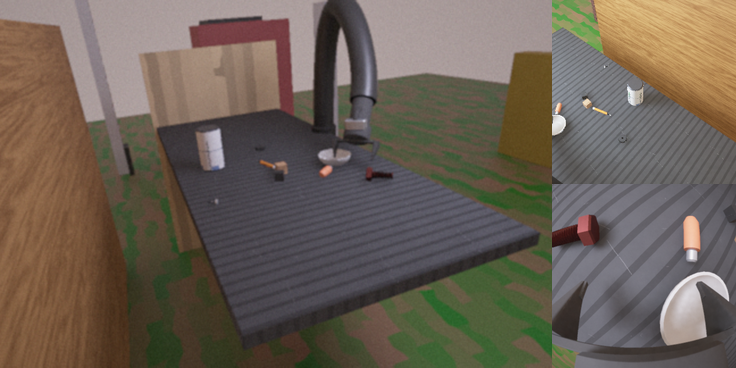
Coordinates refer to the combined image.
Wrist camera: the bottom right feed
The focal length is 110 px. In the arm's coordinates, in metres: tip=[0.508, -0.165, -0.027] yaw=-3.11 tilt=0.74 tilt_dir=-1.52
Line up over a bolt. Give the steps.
Bolt: at (571, 235)
Spot straight below the gripper: (641, 281)
Offset right in the picture: about -0.076 m
Offset up in the picture: about 0.048 m
Picture right, in the arm's axes = (cos(yaw), sin(yaw)) = (cos(-3.11), sin(-3.11)) = (-1.000, -0.032)
Picture up, in the arm's axes = (-sin(yaw), cos(yaw)) = (0.032, -1.000)
Move = offset right * picture right + offset up * picture up = -0.076 * (-1.000, -0.032) + 0.048 * (0.032, -1.000) = (0.078, -0.046) m
New position = tip + move = (0.508, -0.165) + (0.078, -0.046) = (0.586, -0.211) m
Distance to move = sqrt(0.078^2 + (-0.046)^2) = 0.091 m
Already lined up (within 0.02 m)? 0.091 >= 0.02, so no
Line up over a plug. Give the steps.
Plug: at (691, 238)
Spot straight below the gripper: (641, 281)
Offset right in the picture: about 0.052 m
Offset up in the picture: about 0.045 m
Picture right, in the arm's axes = (cos(yaw), sin(yaw)) = (cos(-3.11), sin(-3.11)) = (-1.000, -0.032)
Picture up, in the arm's axes = (-sin(yaw), cos(yaw)) = (0.032, -1.000)
Move = offset right * picture right + offset up * picture up = 0.052 * (-1.000, -0.032) + 0.045 * (0.032, -1.000) = (-0.051, -0.047) m
New position = tip + move = (0.508, -0.165) + (-0.051, -0.047) = (0.457, -0.212) m
Distance to move = sqrt((-0.051)^2 + (-0.047)^2) = 0.069 m
Already lined up (within 0.02 m)? 0.069 >= 0.02, so no
